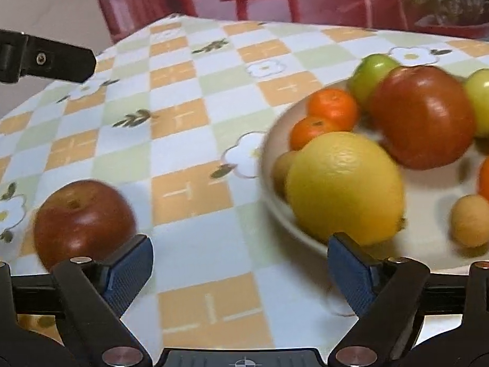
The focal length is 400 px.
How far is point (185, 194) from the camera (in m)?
0.274
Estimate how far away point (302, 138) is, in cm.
24.8
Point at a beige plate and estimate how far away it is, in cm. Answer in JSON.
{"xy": [431, 192], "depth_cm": 21.8}
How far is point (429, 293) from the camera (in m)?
0.083
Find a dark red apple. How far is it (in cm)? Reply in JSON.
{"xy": [85, 218], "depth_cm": 19.1}
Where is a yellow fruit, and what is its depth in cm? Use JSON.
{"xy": [342, 184], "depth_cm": 17.8}
